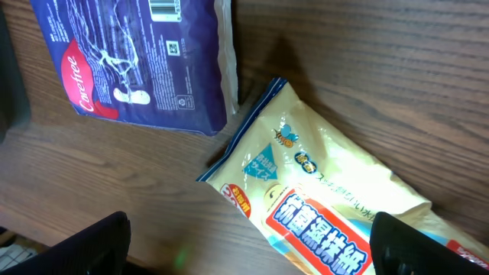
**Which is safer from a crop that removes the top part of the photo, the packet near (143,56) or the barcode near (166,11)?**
the packet

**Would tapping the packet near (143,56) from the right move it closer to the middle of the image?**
no

